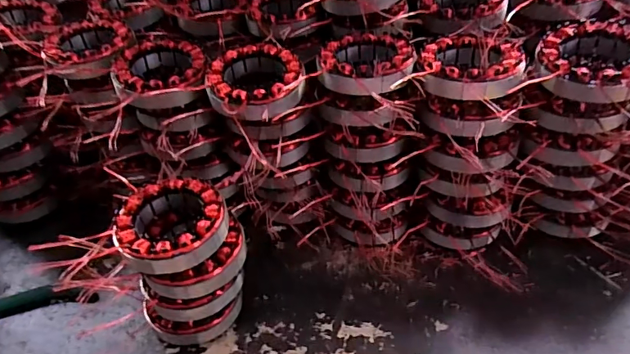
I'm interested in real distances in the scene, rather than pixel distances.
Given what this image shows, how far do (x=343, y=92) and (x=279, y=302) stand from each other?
0.680 feet

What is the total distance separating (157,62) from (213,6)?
0.489ft

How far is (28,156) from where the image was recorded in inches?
19.58

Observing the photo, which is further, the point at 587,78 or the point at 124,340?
the point at 124,340

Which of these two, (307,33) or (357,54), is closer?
(357,54)

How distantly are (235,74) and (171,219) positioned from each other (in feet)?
0.476

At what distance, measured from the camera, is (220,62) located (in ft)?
1.361

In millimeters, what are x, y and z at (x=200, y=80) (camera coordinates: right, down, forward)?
(-102, -86, 406)

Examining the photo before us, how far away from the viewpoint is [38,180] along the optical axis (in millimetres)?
512

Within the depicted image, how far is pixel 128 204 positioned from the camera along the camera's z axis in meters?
0.366

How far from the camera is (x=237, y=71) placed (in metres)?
0.425

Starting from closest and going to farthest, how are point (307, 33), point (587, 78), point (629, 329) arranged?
point (587, 78)
point (629, 329)
point (307, 33)

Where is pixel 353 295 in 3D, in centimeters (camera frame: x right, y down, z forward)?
(3.7, 11.4, 43.8)

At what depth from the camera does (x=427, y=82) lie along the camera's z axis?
1.299ft

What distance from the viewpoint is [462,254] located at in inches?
18.03

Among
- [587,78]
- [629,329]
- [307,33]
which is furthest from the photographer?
[307,33]

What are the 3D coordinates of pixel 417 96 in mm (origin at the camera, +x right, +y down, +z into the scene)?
(91, -72, 409)

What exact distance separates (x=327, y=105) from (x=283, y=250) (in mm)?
166

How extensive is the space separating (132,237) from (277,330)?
15.8cm

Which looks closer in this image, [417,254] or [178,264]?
[178,264]

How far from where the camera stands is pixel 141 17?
0.505m

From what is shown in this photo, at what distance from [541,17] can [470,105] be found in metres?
0.166

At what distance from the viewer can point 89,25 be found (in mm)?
472
